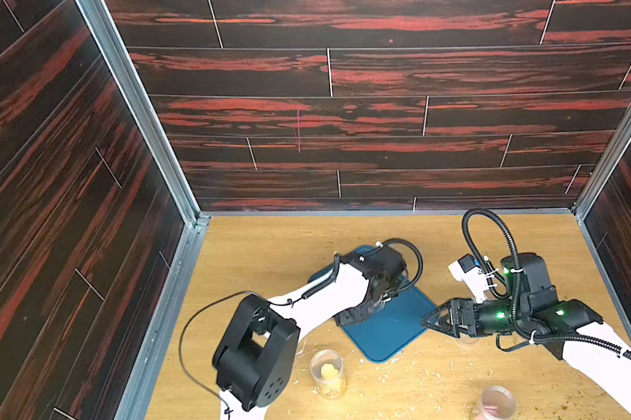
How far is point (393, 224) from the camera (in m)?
1.193
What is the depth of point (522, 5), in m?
0.801
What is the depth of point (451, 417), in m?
0.854
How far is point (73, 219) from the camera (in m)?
0.758
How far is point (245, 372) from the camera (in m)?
0.527
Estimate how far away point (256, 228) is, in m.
1.208
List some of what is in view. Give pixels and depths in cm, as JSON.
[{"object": "clear jar with yellow cookies", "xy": [327, 367], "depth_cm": 86.0}]
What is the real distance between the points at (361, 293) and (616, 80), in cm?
79.7
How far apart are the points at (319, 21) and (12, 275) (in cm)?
70.6
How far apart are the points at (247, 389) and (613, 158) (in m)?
1.074
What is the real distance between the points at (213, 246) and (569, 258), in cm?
100.7
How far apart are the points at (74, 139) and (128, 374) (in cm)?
53.4
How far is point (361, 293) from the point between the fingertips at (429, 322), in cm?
18.0
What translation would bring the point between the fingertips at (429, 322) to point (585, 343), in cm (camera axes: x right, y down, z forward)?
16.4, -1.5, -24.4
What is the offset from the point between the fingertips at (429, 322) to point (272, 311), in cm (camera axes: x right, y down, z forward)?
-24.5, -5.3, -22.8
